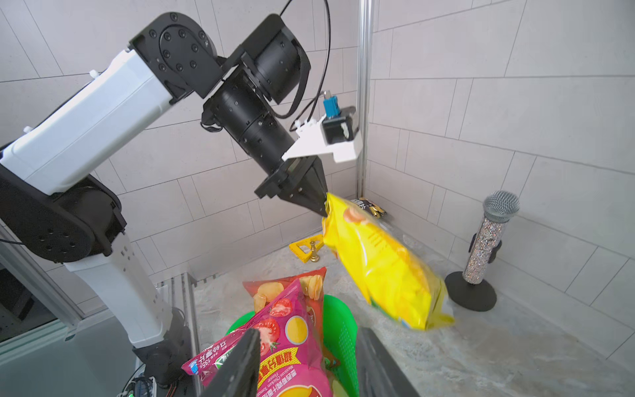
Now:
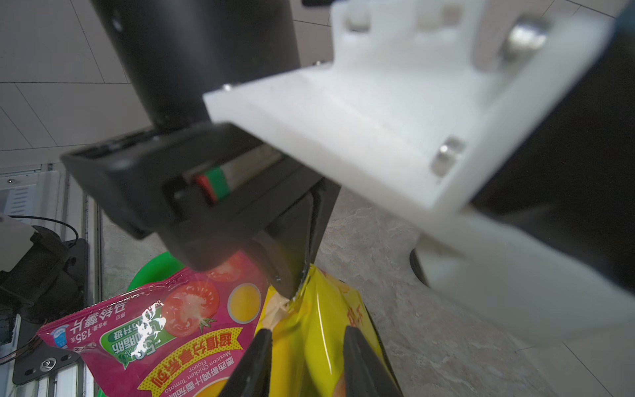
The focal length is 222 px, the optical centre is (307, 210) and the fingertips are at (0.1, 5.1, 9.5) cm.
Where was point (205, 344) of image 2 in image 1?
[275, 360]
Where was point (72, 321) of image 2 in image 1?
[199, 357]
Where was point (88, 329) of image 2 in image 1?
[208, 358]
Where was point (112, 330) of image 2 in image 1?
[221, 356]
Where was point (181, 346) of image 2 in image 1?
[261, 362]
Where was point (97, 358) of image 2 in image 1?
[214, 375]
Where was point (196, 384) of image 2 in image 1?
[274, 391]
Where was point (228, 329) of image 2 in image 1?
[288, 349]
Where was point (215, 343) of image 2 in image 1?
[281, 359]
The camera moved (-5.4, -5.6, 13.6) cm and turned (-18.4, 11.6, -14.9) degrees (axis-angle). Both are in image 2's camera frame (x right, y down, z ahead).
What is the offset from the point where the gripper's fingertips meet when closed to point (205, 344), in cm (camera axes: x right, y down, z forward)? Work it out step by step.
Match in image 1: (275, 360)
Lens distortion: small
Without the rotation = (275, 360) rotated by (18.4, -11.6, 14.9) degrees = (209, 261)
Disparity in y = 261 - 344 = -83 px
Pixels from centre = 261 - 210 = 51 px
Depth = (focal length * move down - pixels from centre * move ahead) / disparity = (222 * (-5.6) - 51 * 13.6) / (-83) = (-1243.2 - 693.6) / (-83) = -1936.8 / (-83) = 23.3 cm
Right of the camera ~ -10.7 cm
Down from the camera ~ 13.1 cm
From the fingertips = (right, down, depth) - fingertips = (-10.7, 13.1, 23.3) - (0.1, 5.1, 9.5) = (-10.8, 8.0, 13.8) cm
Would the fingertips close on that exact spot? no
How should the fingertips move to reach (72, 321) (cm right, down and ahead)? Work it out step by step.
Match in image 1: (199, 357)
Lens distortion: small, but non-square pixels can throw off triangulation
Depth by eye ~ 21.5 cm
Right of the camera ~ -22.8 cm
Down from the camera ~ 10.0 cm
From the fingertips = (right, down, depth) - fingertips = (-22.8, 10.0, 21.5) - (0.1, 5.1, 9.5) = (-22.9, 4.9, 12.0) cm
Would the fingertips close on that exact spot? no
